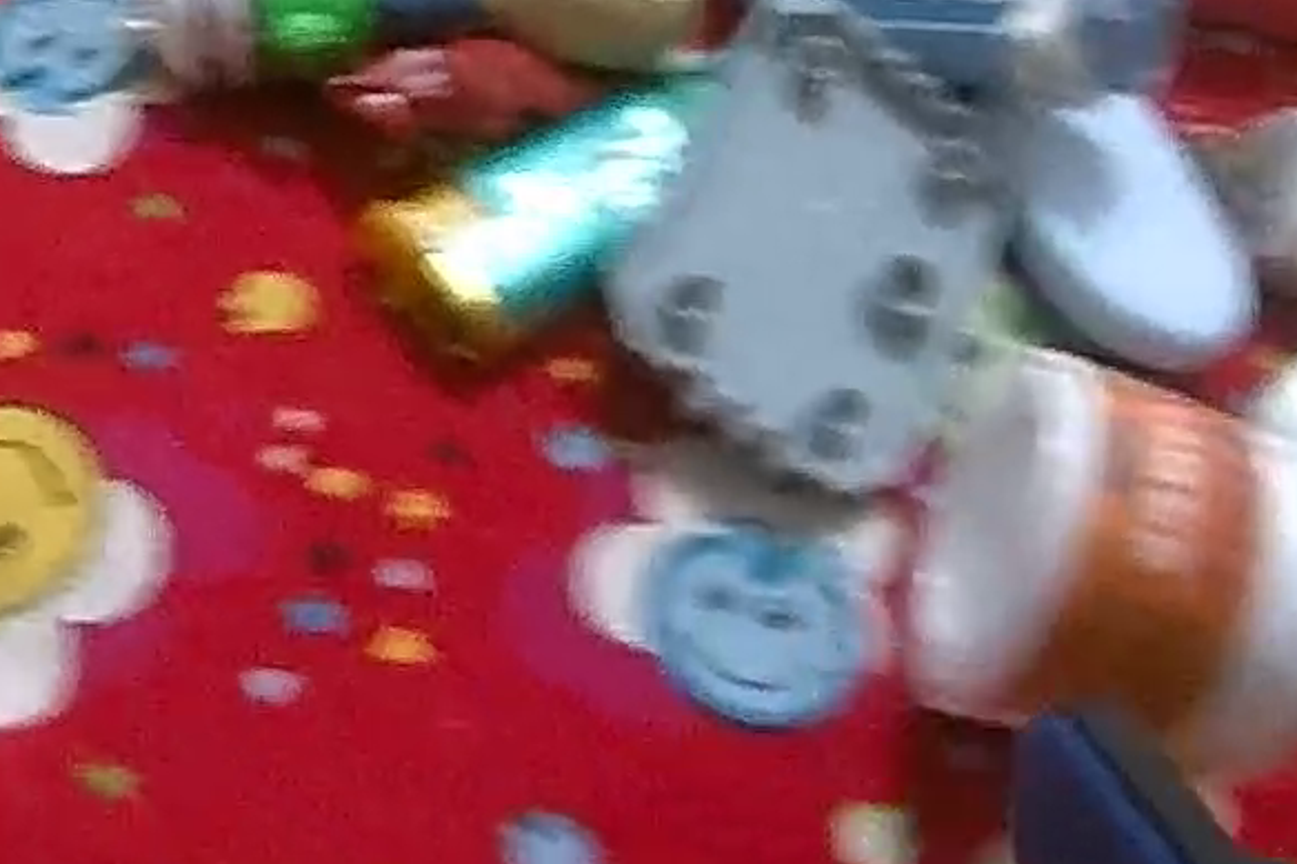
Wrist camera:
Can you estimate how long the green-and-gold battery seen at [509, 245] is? 42 millimeters
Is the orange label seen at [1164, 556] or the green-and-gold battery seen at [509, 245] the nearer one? the orange label
